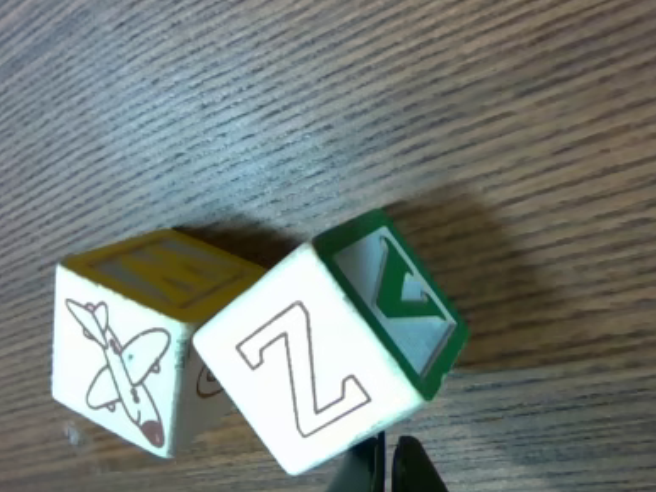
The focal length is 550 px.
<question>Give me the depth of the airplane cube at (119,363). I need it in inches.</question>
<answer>4.1 in</answer>
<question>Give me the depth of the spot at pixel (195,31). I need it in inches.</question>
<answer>4.5 in</answer>
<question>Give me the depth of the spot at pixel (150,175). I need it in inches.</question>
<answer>5.0 in</answer>
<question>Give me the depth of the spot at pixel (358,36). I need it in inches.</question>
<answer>3.9 in</answer>
